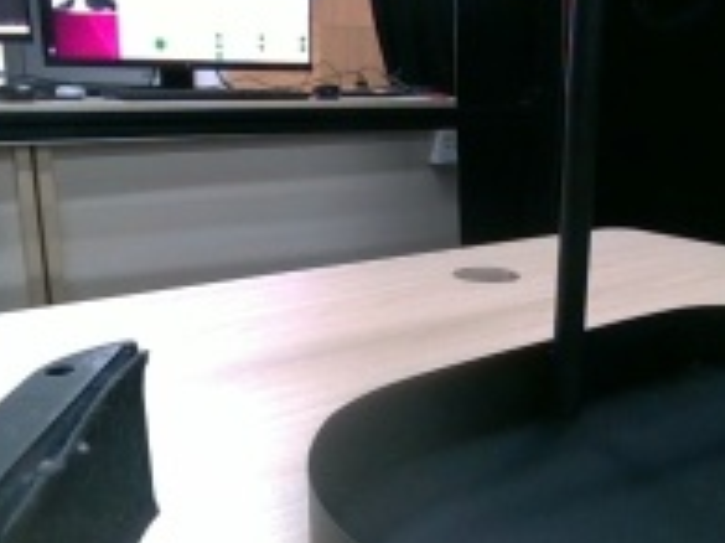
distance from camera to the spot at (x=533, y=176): 61 inches
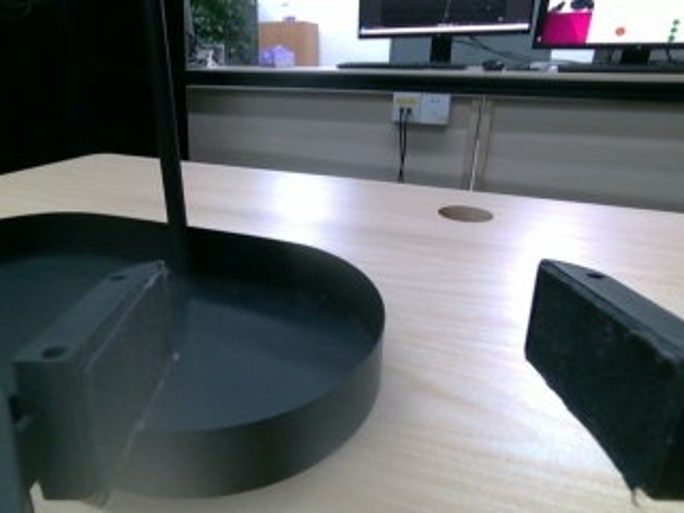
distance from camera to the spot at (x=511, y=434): 7 inches
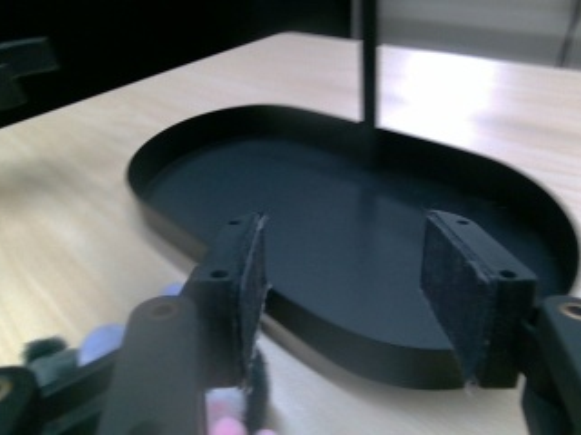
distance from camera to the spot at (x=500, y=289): 3 inches
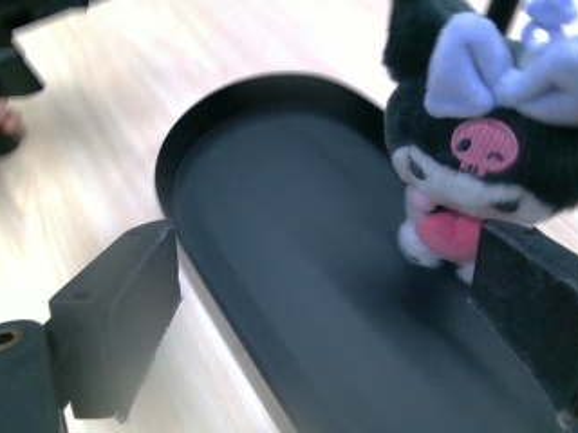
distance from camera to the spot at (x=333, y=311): 8 inches
